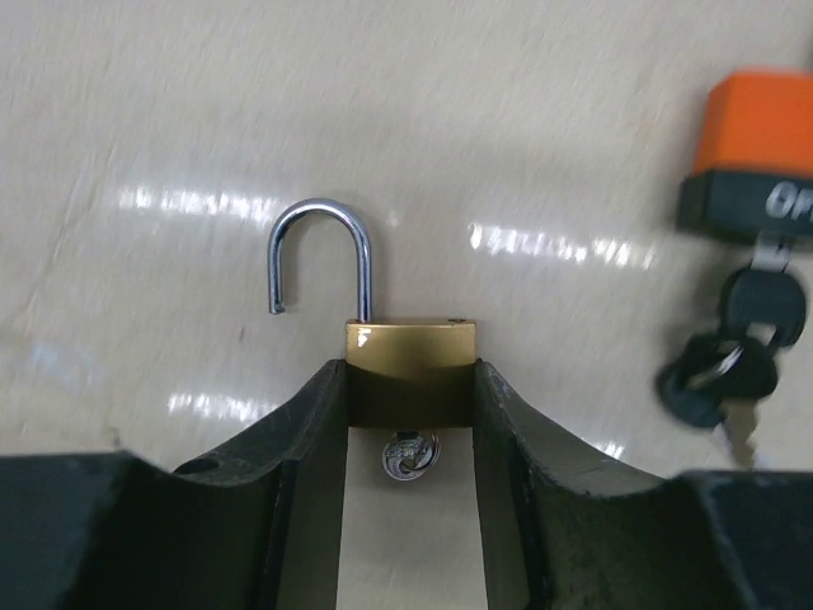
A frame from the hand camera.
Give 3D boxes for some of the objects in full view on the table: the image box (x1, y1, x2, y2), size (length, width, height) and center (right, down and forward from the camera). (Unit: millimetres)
black key: [677, 334, 779, 400]; [21, 18, 21]; [88, 16, 139] mm

